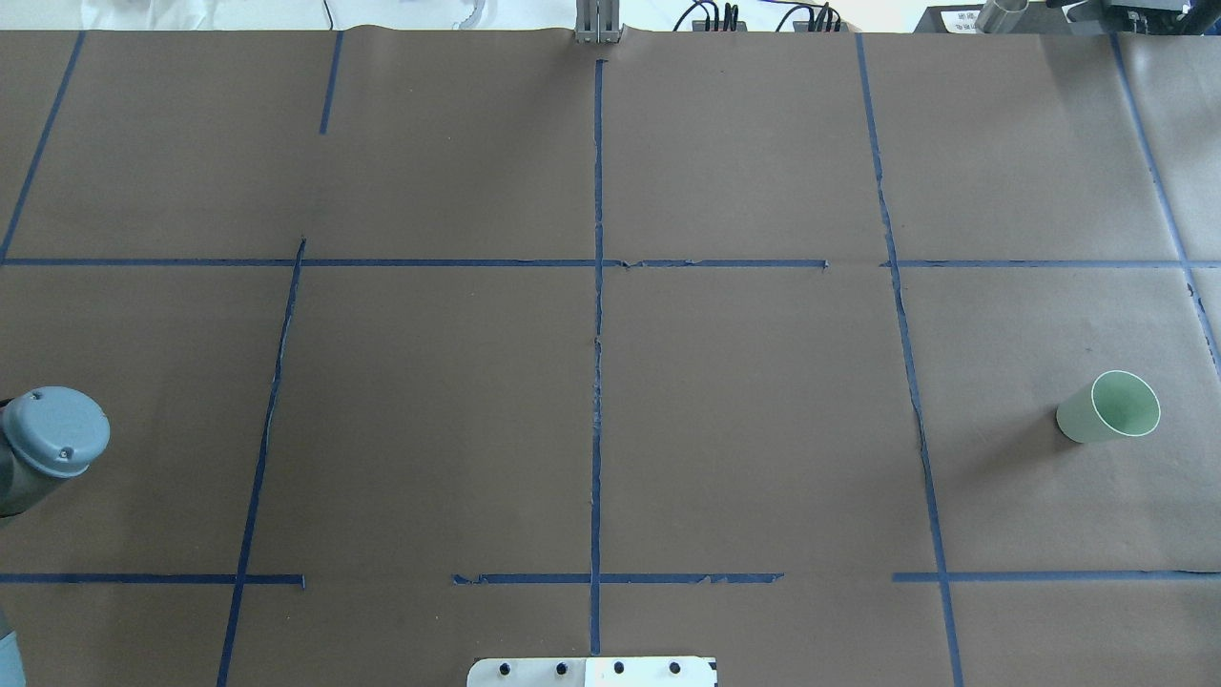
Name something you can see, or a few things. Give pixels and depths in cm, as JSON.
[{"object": "aluminium frame post", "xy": [596, 21], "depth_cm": 99.0}, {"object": "green plastic cup", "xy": [1116, 404], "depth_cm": 79.6}, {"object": "small metal cup", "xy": [997, 16], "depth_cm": 107.6}]
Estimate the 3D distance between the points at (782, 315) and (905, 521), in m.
0.288
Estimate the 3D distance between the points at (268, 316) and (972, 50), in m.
1.096
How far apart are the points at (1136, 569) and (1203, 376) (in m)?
0.279
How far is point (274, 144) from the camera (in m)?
0.962
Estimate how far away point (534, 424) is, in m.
0.819
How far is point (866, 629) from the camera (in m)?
0.738
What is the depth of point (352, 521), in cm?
77.3
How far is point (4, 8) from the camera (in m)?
1.182
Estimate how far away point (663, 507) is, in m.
0.787
